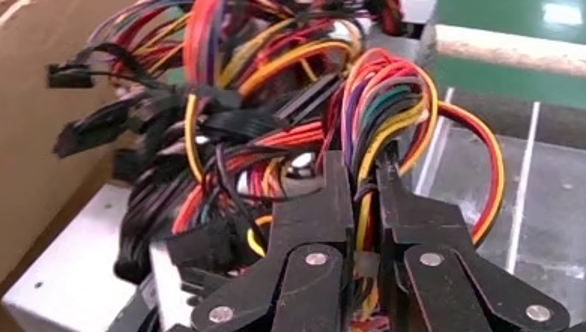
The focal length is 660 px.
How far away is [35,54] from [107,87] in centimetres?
7.1

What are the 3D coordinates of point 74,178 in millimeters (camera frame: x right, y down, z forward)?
(-162, 9, 494)

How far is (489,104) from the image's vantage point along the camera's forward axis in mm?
583

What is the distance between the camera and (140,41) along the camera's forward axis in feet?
1.356

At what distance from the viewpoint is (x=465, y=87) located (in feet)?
1.994

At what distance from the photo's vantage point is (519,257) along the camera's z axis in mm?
476

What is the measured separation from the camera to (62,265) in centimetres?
32.7

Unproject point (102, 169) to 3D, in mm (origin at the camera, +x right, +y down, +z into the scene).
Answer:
(-150, 3, 525)

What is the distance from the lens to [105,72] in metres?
0.407

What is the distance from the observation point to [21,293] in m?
0.320

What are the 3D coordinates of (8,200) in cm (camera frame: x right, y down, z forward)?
(-18.7, 2.3, 43.8)

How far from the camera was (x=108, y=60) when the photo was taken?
41.9cm

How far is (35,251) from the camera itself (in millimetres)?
470
